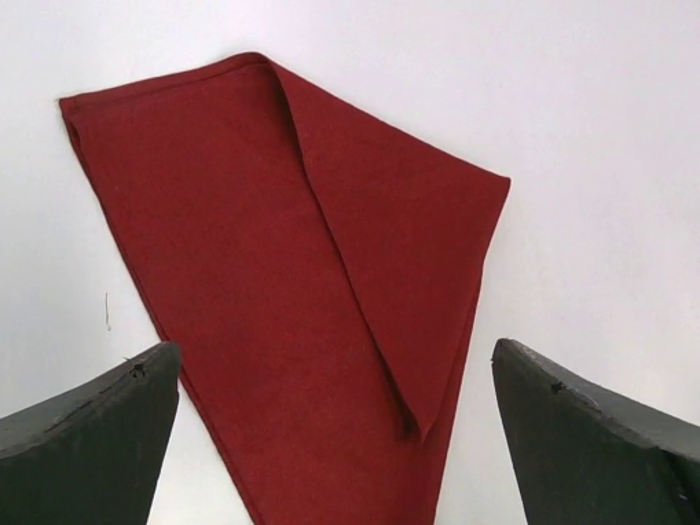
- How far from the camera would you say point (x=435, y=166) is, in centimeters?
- Estimated at 47.8cm.
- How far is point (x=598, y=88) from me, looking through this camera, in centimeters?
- The camera is 59.4cm from point (x=598, y=88).
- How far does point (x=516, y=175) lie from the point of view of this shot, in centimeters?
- Its depth is about 51.6cm.
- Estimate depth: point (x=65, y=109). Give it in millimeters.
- Close to 375mm.
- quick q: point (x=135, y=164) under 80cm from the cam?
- yes
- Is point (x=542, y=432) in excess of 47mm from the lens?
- yes
